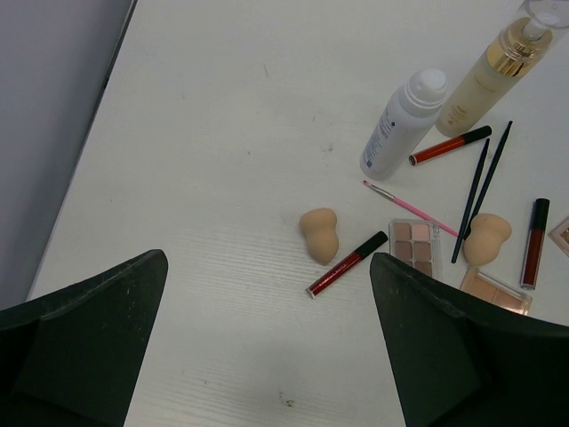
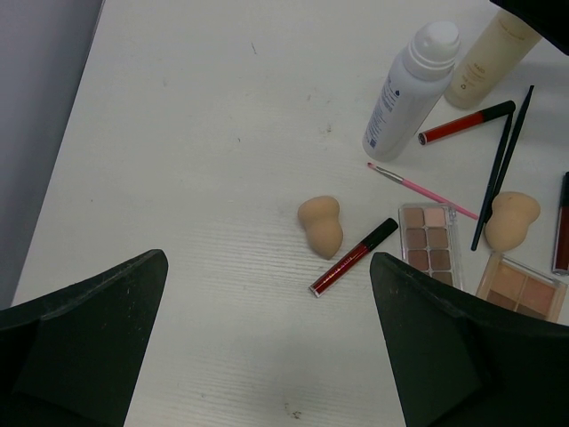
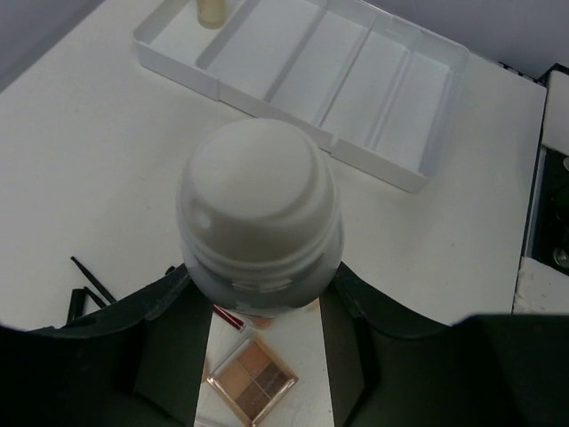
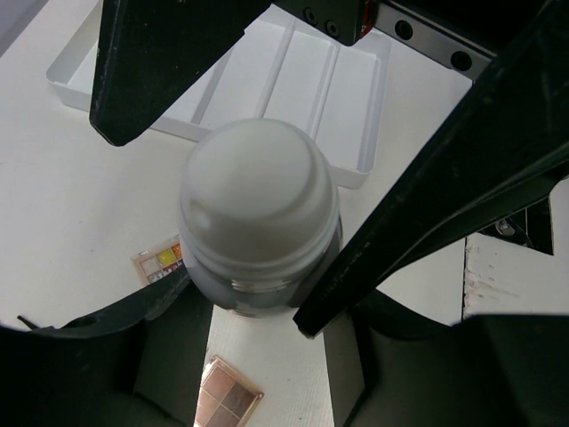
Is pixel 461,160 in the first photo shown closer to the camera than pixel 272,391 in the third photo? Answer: Nope.
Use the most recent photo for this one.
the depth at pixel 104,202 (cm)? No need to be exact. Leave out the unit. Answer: 42
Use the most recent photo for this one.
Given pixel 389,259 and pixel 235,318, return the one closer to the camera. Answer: pixel 389,259
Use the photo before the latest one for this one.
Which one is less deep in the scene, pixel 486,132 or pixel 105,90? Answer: pixel 105,90
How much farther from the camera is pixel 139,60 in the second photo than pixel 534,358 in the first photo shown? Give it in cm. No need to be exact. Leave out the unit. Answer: 35
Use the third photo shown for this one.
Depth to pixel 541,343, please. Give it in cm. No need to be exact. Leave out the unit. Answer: 3
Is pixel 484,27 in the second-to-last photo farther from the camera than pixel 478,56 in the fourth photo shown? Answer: Yep.
